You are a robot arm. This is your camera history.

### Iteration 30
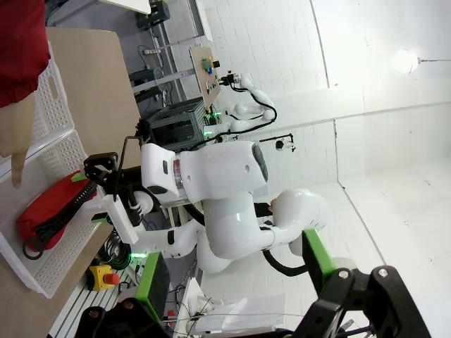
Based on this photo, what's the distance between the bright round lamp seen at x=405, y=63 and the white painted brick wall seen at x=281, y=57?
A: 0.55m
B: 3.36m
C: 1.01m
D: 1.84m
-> D
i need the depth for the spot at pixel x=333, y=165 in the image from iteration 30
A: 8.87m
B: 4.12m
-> B

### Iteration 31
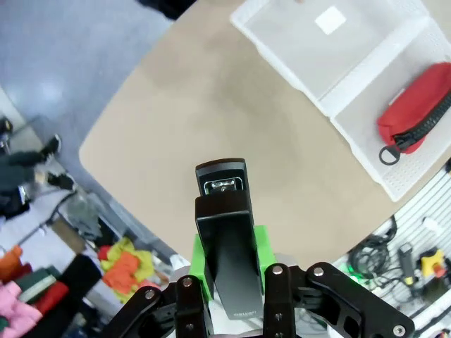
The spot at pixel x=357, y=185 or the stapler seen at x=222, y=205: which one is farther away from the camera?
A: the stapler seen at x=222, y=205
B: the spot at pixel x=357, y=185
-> B
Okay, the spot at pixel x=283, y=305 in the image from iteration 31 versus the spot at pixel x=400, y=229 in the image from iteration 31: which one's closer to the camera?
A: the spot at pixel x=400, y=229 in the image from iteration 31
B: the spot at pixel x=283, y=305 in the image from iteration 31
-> B
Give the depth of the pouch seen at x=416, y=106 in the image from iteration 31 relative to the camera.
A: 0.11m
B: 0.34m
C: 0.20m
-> B
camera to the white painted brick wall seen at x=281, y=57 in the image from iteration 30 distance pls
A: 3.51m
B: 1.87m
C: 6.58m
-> A
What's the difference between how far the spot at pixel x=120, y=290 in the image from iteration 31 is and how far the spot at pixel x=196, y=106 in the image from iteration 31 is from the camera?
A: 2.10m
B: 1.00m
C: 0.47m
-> B
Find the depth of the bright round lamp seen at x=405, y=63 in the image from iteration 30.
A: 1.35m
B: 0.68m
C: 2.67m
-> C
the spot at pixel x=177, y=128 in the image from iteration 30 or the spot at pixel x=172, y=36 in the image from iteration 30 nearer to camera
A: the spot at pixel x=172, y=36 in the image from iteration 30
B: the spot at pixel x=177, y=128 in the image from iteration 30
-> B
